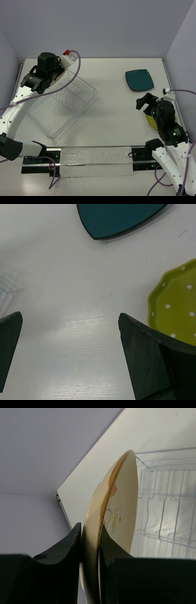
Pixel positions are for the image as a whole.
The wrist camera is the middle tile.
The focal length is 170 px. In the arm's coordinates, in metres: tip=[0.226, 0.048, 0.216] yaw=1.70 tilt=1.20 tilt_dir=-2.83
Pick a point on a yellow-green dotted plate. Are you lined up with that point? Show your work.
Yellow-green dotted plate: at (184, 305)
Going straight down, the gripper lands at: (119, 332)
Offset right in the image: about 0.115 m
Offset up in the image: about 0.041 m
Image right, in the arm's axes = (cos(yaw), sin(yaw)) = (cos(1.70), sin(1.70)) = (-0.129, 0.992)
Image up, in the arm's axes = (-sin(yaw), cos(yaw)) = (-0.992, -0.129)
Move = offset right * image right + offset up * image up = 0.115 * (-0.129, 0.992) + 0.041 * (-0.992, -0.129) = (-0.056, 0.109) m
New position = tip + move = (0.226, 0.048) + (-0.056, 0.109) = (0.170, 0.157) m
Length of the move = sqrt((-0.056)^2 + 0.109^2) = 0.123 m
Lined up (within 0.02 m)? 0.123 >= 0.02, so no
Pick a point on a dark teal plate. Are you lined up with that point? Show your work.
Dark teal plate: at (119, 209)
Going straight down, the gripper lands at: (119, 332)
Offset right in the image: about 0.023 m
Offset up in the image: about 0.265 m
Image right, in the arm's axes = (cos(yaw), sin(yaw)) = (cos(1.70), sin(1.70)) = (-0.129, 0.992)
Image up, in the arm's axes = (-sin(yaw), cos(yaw)) = (-0.992, -0.129)
Move = offset right * image right + offset up * image up = 0.023 * (-0.129, 0.992) + 0.265 * (-0.992, -0.129) = (-0.266, -0.011) m
New position = tip + move = (0.226, 0.048) + (-0.266, -0.011) = (-0.040, 0.037) m
Length of the move = sqrt((-0.266)^2 + (-0.011)^2) = 0.266 m
Lined up (within 0.02 m)? 0.266 >= 0.02, so no
